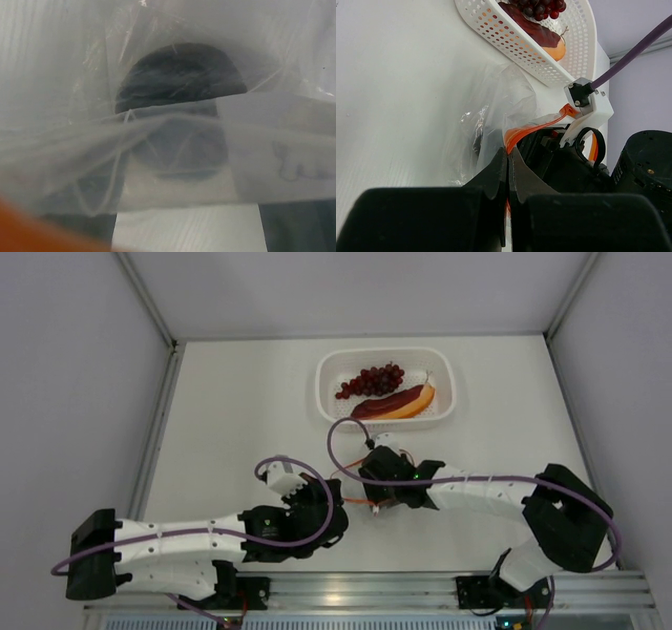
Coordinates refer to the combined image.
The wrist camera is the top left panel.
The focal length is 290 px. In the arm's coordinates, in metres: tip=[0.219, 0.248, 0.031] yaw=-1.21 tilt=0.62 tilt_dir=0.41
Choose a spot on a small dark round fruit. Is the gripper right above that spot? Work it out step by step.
Small dark round fruit: pixel (180, 69)
Where the gripper would land: (189, 117)
Gap right in the image ≈ -0.006 m
Gap up in the image ≈ 0.028 m
Image right, in the arm's axes = (cos(yaw), sin(yaw)) = (cos(-1.21), sin(-1.21)) = (0.353, -0.936)
Image up, in the arm's axes = (-sin(yaw), cos(yaw)) = (0.936, 0.353)
Move = gap right * image right + gap up * image up = -0.006 * (0.353, -0.936) + 0.028 * (0.936, 0.353) = (0.024, 0.015) m
Goal = tip + move = (0.219, 0.248) + (0.024, 0.015) = (0.243, 0.263) m
Length of the move = sqrt(0.024^2 + 0.015^2) = 0.028 m
Lined up (within 0.02 m)? 0.028 >= 0.02, so no
